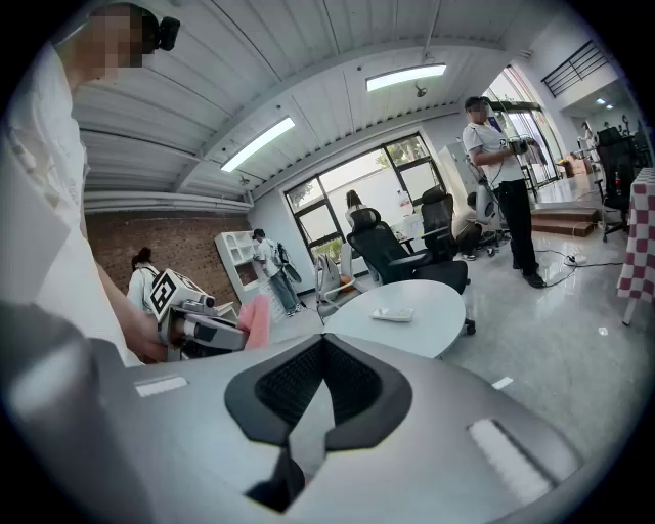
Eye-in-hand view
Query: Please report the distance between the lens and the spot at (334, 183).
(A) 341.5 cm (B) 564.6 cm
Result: A
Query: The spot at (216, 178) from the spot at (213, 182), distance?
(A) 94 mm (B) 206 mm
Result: A
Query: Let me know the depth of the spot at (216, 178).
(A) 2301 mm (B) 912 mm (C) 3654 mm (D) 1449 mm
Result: A
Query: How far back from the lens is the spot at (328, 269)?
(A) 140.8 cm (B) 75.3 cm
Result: A
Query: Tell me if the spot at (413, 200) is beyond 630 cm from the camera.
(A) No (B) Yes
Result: A
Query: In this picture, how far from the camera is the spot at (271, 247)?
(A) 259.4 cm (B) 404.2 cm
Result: A
